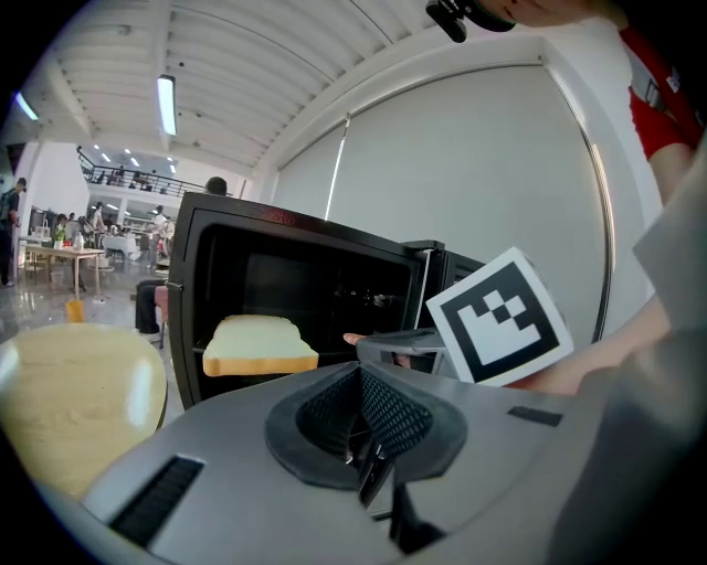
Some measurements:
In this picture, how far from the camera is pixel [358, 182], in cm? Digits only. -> 117.9
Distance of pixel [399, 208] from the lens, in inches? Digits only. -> 37.0
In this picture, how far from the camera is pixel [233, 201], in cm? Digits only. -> 15.9
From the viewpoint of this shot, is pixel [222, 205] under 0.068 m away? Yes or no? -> no
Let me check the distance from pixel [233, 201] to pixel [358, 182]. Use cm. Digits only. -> 122.7
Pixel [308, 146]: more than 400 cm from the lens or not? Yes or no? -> no
